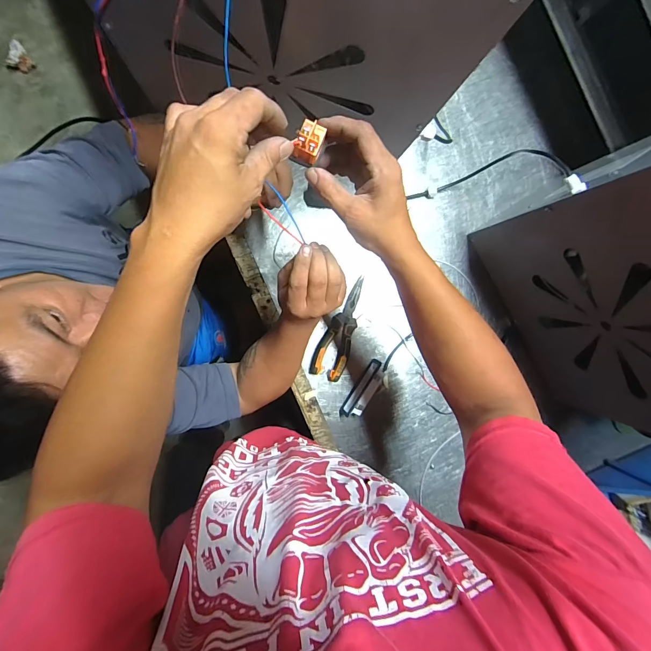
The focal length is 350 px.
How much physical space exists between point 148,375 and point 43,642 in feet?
0.517

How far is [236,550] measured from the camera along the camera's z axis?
1.091 feet

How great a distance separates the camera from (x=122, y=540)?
0.773 feet

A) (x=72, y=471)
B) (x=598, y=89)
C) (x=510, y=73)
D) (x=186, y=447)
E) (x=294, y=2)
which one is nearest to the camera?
(x=72, y=471)

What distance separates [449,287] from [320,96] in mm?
302

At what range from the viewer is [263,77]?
434 millimetres

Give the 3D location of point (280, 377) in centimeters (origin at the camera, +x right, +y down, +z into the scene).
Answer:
(-7.9, 9.1, 59.9)

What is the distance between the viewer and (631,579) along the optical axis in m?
0.216

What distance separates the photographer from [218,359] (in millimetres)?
1012

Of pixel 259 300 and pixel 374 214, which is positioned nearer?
pixel 374 214

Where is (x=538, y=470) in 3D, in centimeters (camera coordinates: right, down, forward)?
(18.4, 12.6, 29.9)

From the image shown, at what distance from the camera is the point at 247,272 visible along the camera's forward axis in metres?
0.645

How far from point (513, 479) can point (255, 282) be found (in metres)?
0.506

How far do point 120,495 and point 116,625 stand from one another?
88 millimetres

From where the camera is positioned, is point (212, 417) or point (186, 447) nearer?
point (212, 417)

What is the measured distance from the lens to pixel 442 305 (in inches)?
14.78

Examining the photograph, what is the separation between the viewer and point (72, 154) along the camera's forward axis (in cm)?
54.6

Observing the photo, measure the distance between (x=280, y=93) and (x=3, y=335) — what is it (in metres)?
0.416

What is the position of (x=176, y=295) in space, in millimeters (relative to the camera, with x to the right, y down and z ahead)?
(-116, -23, 270)

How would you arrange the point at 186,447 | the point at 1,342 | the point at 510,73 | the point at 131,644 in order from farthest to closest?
the point at 186,447
the point at 510,73
the point at 1,342
the point at 131,644

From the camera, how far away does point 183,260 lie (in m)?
0.262

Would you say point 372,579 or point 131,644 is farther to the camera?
point 372,579

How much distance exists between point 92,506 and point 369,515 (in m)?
0.239
